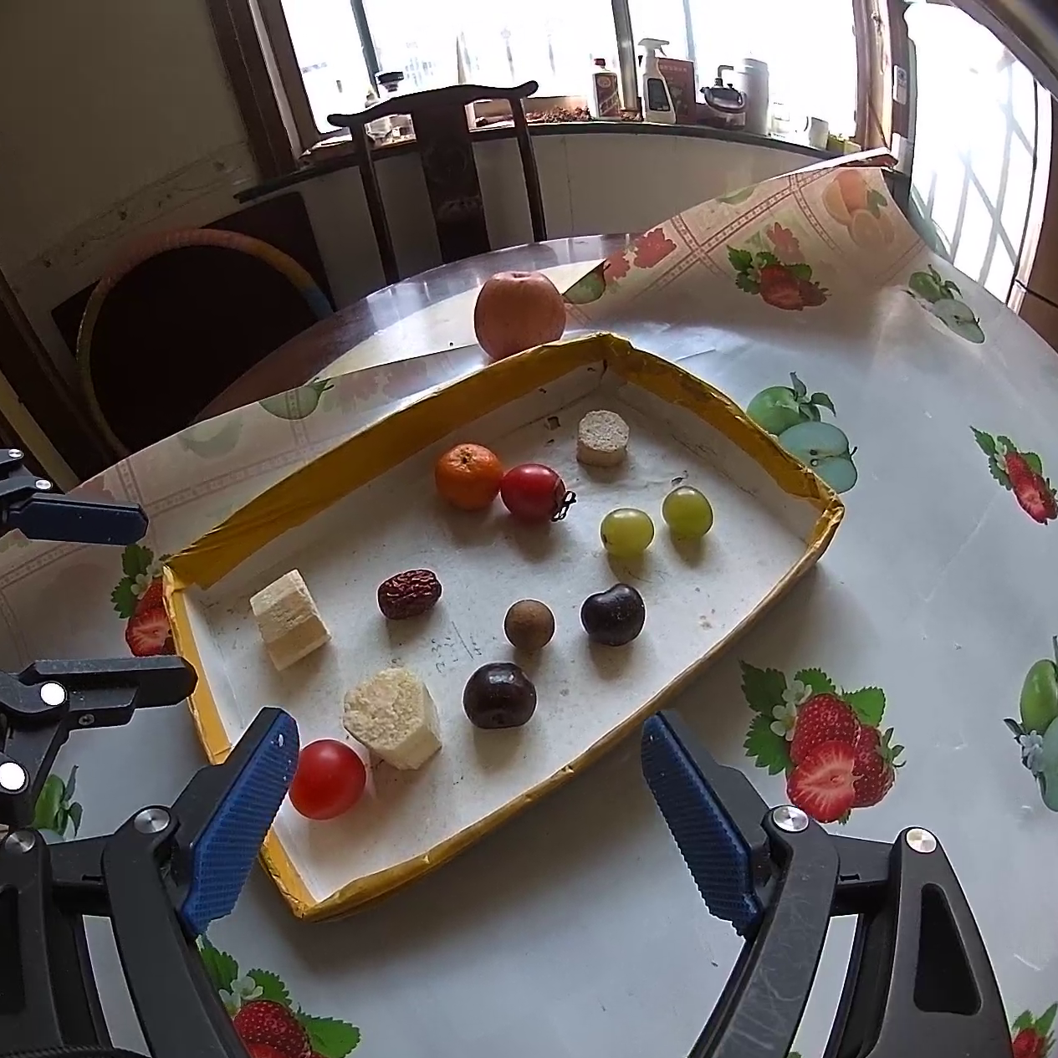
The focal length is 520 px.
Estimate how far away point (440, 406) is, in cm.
27.2
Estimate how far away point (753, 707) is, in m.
0.193
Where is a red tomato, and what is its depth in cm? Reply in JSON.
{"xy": [329, 775], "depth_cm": 17.5}
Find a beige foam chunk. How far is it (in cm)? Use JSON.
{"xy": [288, 621], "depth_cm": 21.5}
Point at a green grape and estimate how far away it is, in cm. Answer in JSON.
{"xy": [627, 530], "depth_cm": 23.3}
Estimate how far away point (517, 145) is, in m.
0.856
